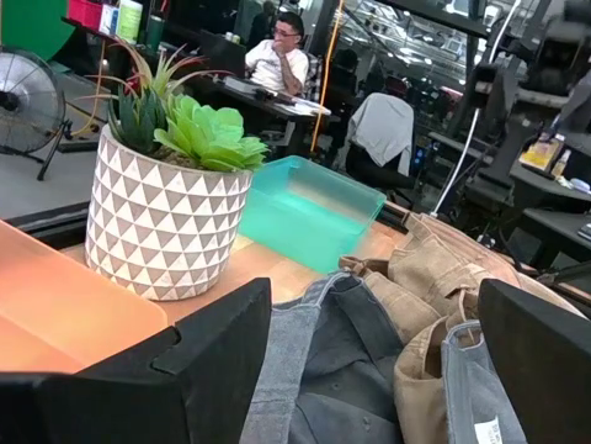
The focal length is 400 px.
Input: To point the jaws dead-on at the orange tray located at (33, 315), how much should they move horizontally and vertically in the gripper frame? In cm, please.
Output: Left: 22 centimeters, down: 9 centimeters.
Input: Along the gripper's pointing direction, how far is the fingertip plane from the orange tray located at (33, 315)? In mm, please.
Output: 138 millimeters.
